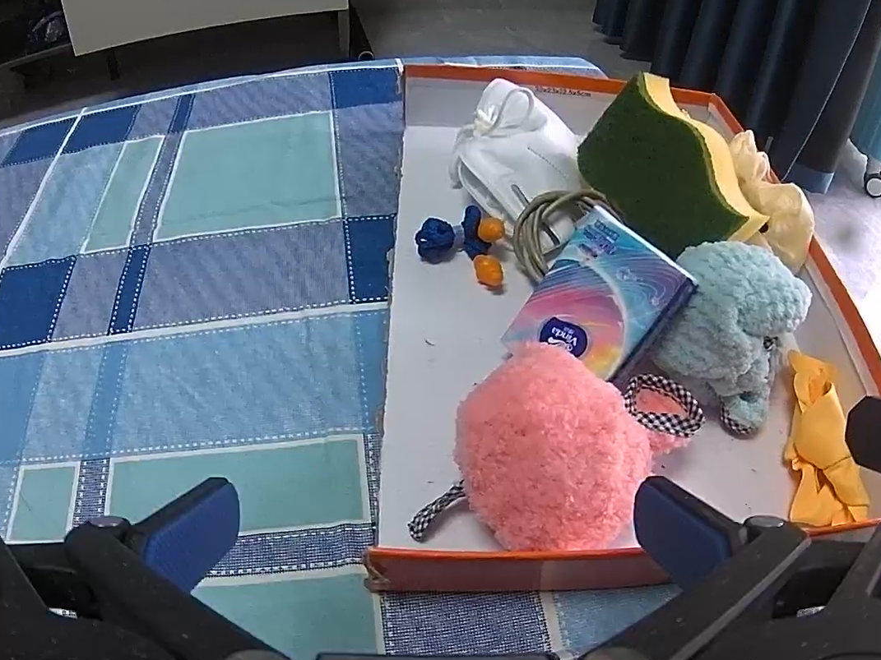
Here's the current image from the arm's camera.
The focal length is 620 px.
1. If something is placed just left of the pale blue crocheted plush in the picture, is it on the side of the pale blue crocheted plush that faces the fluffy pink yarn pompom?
yes
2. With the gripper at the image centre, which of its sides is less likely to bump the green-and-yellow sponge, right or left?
left
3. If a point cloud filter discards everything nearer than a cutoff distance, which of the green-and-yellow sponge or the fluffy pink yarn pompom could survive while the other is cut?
the green-and-yellow sponge
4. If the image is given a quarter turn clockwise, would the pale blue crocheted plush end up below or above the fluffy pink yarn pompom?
below
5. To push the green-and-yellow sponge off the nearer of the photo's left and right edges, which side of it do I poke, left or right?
left
